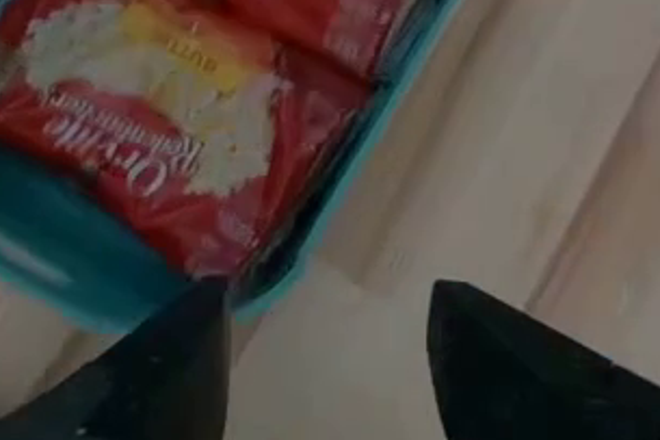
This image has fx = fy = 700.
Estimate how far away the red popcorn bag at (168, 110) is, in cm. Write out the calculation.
True size ≈ 15.1 cm
Opposite edges: (6, 4), (299, 196)
Size in the image = √((299 - 6)² + (196 - 4)²) = 350 px
Depth = focal length · true size / size in the image = 700 · 15.1 / 350 = 30.2 cm
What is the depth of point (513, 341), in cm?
8.3
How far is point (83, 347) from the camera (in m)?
0.300
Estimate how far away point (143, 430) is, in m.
0.061
